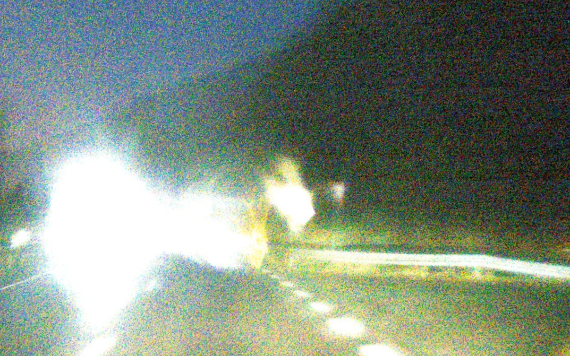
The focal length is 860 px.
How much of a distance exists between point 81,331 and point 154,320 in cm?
171

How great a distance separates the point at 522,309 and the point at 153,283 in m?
9.93

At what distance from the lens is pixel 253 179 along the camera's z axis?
121 ft

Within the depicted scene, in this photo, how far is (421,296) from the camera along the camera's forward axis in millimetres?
18652

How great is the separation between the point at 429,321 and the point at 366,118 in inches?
897

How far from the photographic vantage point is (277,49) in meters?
36.4

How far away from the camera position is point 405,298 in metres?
17.9

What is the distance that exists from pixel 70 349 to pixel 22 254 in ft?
65.1

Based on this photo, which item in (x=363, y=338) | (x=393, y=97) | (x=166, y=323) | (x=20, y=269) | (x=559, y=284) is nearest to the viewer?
(x=363, y=338)

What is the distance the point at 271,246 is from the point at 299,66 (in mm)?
7403

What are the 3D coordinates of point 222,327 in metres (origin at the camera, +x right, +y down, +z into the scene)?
(-0.95, 2.14, 12.78)

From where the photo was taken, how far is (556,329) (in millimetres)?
12477

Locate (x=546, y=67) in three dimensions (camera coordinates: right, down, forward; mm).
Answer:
(9005, -3612, 30018)

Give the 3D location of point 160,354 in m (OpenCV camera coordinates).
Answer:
(-1.48, 2.00, 10.09)

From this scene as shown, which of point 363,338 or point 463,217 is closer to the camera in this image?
point 363,338

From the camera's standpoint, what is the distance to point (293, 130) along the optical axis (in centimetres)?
3681

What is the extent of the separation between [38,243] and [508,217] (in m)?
17.0

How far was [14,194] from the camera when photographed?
32.1 meters

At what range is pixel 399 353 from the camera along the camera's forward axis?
33.1 feet

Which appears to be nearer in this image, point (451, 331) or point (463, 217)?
point (451, 331)

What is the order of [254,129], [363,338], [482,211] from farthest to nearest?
1. [254,129]
2. [482,211]
3. [363,338]

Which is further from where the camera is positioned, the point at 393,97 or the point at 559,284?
the point at 393,97

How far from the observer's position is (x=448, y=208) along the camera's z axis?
32.7m
